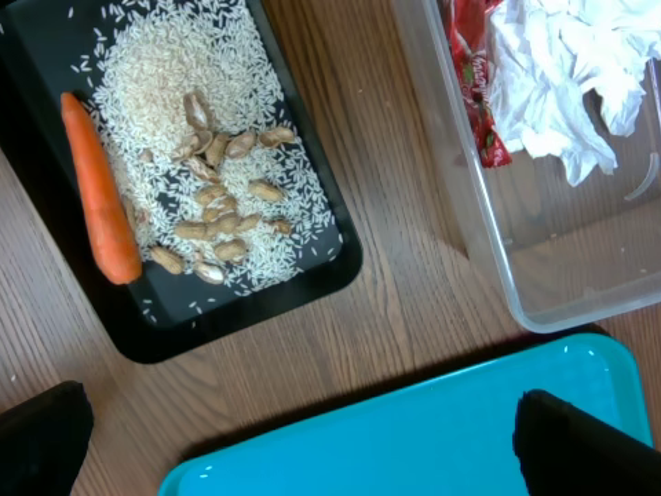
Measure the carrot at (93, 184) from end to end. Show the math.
Real size ≈ 13.5 cm
Opposite edges: (63, 93), (126, 283)
Size in pixels = √((126 - 63)² + (283 - 93)²) = 200 px
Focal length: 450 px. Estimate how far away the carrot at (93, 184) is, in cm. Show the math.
Distance = focal length · real size / size in pixels = 450 · 13.5 / 200 = 30.4 cm
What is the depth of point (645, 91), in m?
0.317
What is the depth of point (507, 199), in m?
0.336
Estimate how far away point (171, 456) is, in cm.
38.3
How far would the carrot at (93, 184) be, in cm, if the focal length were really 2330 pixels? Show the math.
Distance = focal length · real size / size in pixels = 2330 · 13.5 / 200 = 157.3 cm
